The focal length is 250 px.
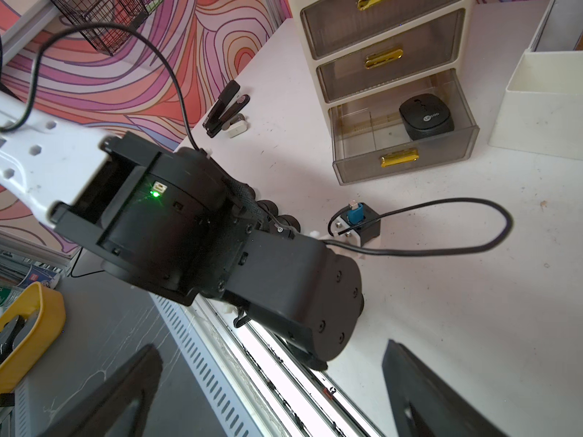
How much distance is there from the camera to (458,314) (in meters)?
0.307

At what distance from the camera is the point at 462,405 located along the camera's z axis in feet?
0.220

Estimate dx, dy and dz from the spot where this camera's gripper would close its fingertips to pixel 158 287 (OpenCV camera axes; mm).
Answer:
(-70, -14, 40)

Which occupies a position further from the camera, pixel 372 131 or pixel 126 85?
pixel 126 85

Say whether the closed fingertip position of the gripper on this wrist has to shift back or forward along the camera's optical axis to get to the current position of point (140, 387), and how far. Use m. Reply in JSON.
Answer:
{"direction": "back", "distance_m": 0.017}

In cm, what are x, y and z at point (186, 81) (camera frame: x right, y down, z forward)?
(-32.9, -39.5, 73.7)

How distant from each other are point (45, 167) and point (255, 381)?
1.117 feet

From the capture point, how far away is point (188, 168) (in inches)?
5.64

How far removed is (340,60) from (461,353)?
404 millimetres

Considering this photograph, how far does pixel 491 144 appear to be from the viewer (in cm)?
38.4

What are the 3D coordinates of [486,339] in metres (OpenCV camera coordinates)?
(0.216, 0.126, 0.289)

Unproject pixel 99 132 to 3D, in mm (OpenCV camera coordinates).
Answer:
(-117, -49, 141)

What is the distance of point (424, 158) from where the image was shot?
0.384m

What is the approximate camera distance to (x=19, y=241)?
0.571 meters

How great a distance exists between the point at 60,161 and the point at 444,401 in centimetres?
20.0

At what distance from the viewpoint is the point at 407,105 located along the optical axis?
1.438 ft

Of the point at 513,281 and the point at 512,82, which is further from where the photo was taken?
the point at 512,82

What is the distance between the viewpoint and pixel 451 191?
1.245 feet

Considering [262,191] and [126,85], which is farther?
[126,85]

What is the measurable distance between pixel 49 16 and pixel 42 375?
71.8 centimetres

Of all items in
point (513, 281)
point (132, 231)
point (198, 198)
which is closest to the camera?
point (132, 231)

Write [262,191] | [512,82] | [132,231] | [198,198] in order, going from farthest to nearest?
[262,191] → [512,82] → [198,198] → [132,231]

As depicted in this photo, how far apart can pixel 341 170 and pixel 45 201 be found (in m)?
0.368

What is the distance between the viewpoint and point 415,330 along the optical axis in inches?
12.37

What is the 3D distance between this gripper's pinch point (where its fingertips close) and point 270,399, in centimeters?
29.9

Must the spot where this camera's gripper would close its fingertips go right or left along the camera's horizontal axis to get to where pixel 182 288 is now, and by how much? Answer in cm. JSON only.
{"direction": "left", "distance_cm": 6.2}

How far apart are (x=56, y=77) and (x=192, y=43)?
35.9cm
